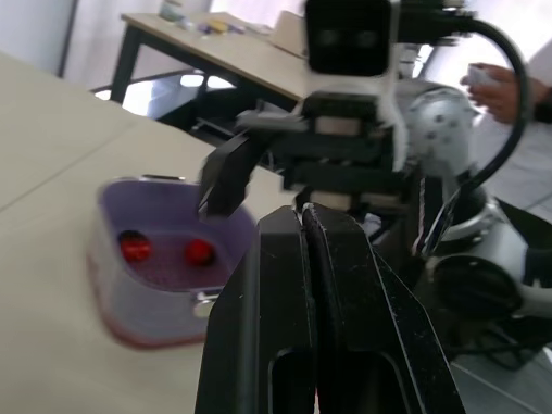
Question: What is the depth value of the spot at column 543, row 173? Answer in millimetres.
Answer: 957 millimetres

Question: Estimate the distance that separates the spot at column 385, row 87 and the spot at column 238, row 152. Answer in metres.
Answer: 0.076 metres

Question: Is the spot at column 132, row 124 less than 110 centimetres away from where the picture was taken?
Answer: yes

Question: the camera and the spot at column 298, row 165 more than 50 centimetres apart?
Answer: no

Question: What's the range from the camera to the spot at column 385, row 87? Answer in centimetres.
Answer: 19.8 centimetres

